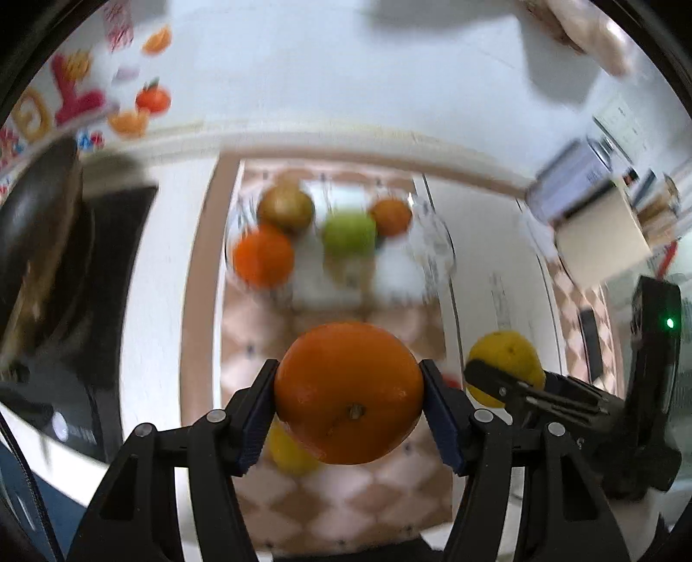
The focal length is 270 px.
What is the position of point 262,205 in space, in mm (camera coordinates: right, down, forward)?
(-90, -93, 261)

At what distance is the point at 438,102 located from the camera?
0.303 metres

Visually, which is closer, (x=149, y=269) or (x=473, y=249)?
(x=149, y=269)

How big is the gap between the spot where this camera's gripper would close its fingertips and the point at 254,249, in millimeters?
162

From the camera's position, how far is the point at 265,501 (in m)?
0.215

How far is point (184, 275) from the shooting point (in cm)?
27.8

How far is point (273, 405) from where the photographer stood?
94mm

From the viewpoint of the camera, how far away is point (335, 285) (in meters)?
0.304

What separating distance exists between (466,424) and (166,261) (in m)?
0.348

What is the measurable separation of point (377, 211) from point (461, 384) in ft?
0.785

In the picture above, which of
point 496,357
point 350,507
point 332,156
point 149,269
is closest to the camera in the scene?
point 496,357

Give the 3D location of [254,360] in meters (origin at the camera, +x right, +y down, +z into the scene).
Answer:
(-0.100, 0.072, 0.267)

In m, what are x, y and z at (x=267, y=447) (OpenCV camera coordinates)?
(-0.085, 0.163, 0.239)

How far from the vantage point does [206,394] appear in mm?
243

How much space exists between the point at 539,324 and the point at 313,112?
1.632 feet

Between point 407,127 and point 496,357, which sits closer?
point 496,357

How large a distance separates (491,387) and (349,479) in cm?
19.5

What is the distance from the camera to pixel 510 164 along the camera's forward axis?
0.416 meters

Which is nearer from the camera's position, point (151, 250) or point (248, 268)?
point (248, 268)

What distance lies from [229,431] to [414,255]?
0.314m

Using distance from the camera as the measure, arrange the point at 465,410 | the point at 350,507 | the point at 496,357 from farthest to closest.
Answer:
1. the point at 350,507
2. the point at 496,357
3. the point at 465,410

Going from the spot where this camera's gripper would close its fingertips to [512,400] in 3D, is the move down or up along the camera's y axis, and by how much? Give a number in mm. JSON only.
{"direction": "down", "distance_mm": 30}

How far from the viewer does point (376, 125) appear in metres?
0.352

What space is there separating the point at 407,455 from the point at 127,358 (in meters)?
0.354

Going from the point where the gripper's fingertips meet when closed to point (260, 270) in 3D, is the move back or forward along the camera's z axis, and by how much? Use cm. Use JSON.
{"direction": "forward", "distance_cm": 11.3}

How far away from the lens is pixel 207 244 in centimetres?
29.6

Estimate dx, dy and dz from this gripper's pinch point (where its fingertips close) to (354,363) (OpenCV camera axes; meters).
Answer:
(0.002, -0.011, -0.043)
